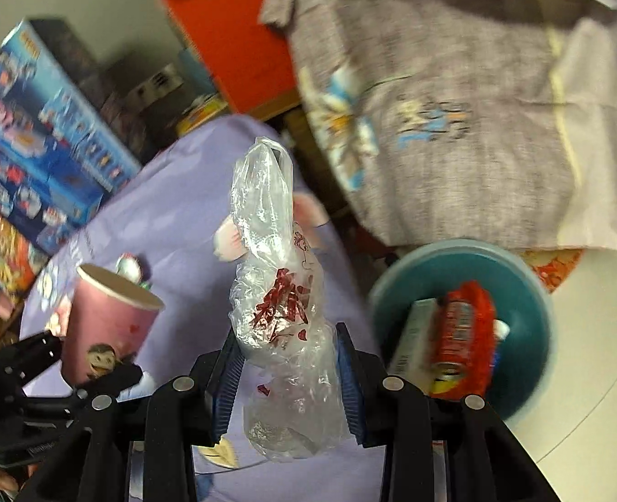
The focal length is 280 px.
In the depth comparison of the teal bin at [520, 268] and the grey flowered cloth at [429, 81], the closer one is the teal bin.
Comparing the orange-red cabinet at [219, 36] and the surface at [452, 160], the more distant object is the orange-red cabinet at [219, 36].
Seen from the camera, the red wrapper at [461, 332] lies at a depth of 29.2 centimeters.
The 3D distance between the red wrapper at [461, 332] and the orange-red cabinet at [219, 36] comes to 64.8 centimeters.
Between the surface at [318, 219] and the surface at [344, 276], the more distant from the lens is the surface at [318, 219].
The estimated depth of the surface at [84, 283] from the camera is 13.4 centimeters.
